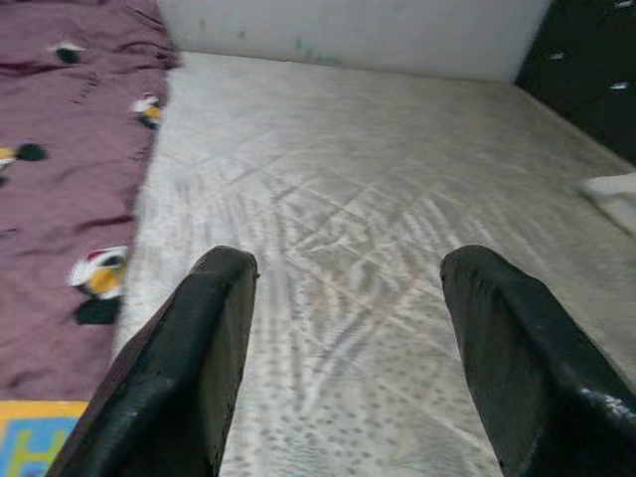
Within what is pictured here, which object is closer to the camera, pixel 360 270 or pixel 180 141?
pixel 360 270

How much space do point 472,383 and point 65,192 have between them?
2.266 feet

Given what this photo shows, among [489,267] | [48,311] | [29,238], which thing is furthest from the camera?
[29,238]

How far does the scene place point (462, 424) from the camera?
0.460 m

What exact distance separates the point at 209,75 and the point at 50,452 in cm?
97.3

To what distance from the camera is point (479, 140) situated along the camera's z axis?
1076 millimetres

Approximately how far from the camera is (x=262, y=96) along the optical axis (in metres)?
1.054

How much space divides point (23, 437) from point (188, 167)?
50.5 cm

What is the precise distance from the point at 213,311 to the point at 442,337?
534 millimetres

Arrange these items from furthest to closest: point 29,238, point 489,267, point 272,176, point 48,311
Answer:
point 272,176 > point 29,238 > point 48,311 > point 489,267

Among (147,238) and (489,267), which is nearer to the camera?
(489,267)

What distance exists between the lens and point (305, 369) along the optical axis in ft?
1.584

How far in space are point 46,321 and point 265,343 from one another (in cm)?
24.8

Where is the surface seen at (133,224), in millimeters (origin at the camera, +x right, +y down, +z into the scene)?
(-283, -16, 618)

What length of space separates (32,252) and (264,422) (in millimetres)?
366

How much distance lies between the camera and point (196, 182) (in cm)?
72.8

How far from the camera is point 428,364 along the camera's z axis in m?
0.515

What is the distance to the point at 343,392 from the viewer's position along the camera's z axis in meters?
0.468

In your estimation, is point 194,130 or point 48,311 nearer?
point 48,311

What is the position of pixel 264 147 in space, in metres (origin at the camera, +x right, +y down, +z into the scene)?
(-0.114, -0.184, 0.858)

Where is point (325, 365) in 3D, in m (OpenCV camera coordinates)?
(0.008, 0.158, 0.492)

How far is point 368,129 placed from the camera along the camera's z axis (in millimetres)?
1009

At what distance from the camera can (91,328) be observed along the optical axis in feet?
1.499
